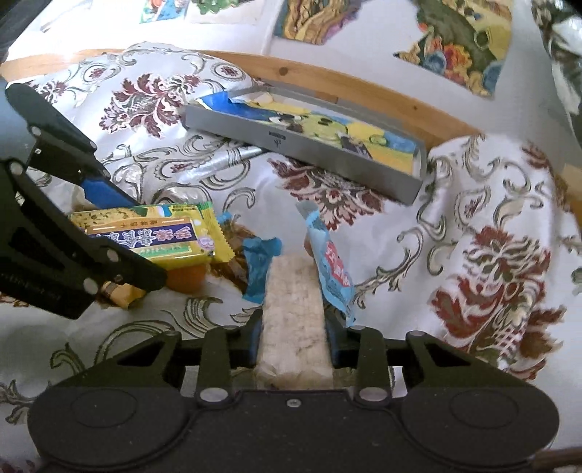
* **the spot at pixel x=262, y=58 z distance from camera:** 0.495 m
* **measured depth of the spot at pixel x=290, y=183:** 0.296 m
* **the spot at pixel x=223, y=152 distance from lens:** 0.315 m
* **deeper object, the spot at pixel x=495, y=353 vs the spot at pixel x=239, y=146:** The spot at pixel x=239, y=146
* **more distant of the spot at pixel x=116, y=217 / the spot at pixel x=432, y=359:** The spot at pixel x=116, y=217
